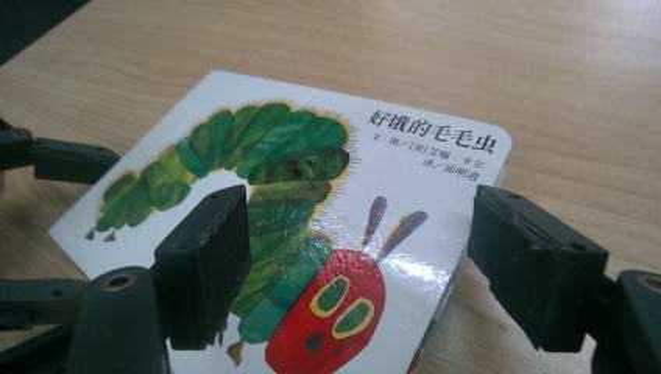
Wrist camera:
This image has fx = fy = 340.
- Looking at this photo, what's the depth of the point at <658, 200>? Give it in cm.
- 11.9cm.
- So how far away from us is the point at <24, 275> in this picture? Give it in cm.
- 17.8cm.
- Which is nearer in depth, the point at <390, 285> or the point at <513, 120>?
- The point at <390, 285>.
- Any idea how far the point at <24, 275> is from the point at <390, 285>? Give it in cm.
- 19.3cm.
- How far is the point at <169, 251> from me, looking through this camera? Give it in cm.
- 6.6cm.
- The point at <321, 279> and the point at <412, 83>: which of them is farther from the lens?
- The point at <412, 83>.
